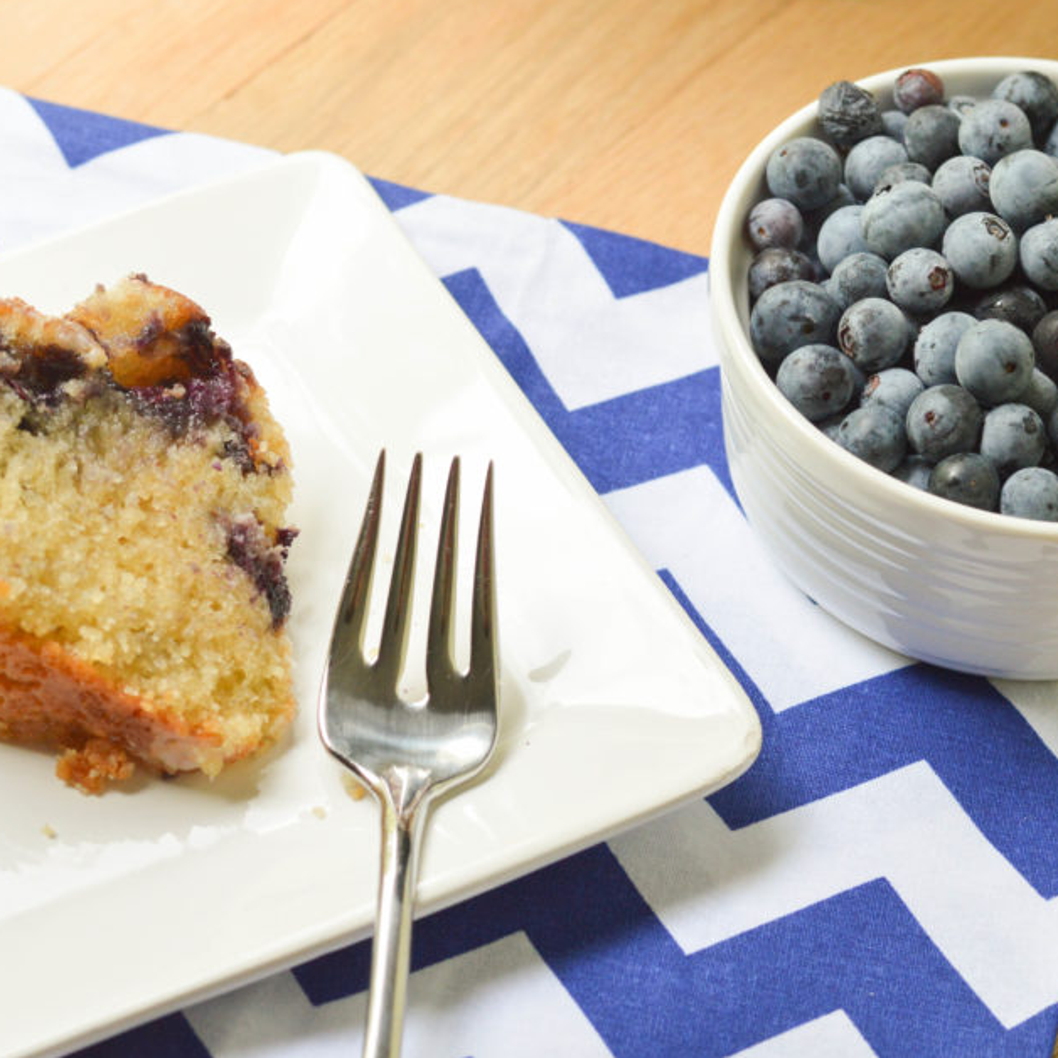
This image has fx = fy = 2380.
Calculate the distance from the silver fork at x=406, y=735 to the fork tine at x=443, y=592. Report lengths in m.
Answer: 0.024 m.
